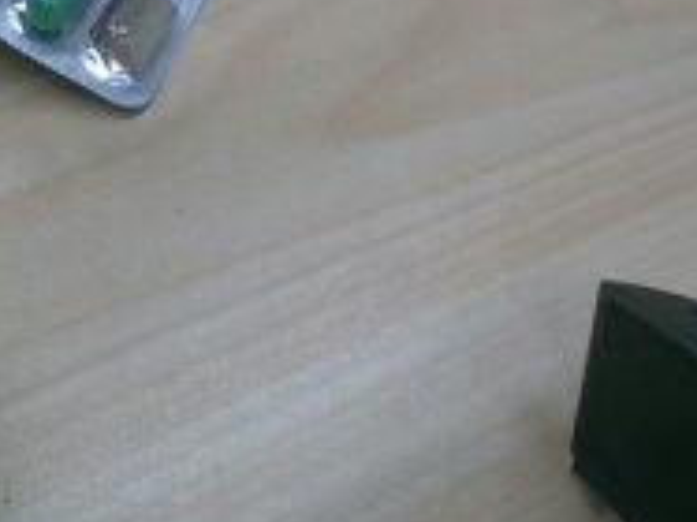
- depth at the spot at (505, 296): 12cm
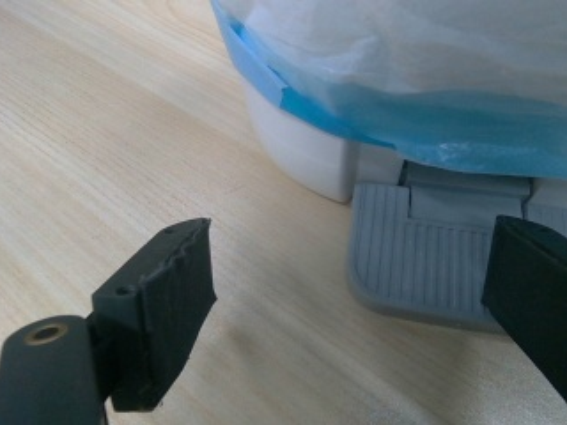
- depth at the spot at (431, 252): 11cm
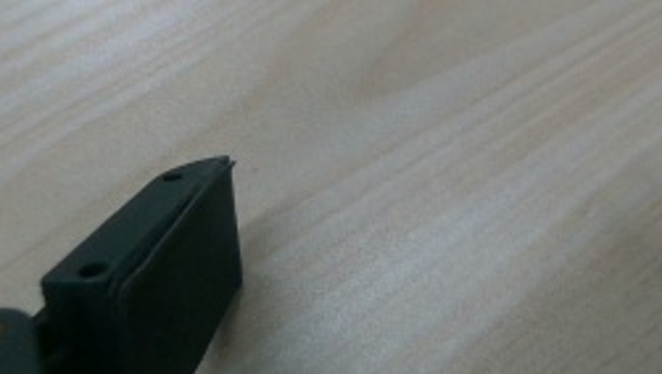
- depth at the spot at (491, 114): 12cm
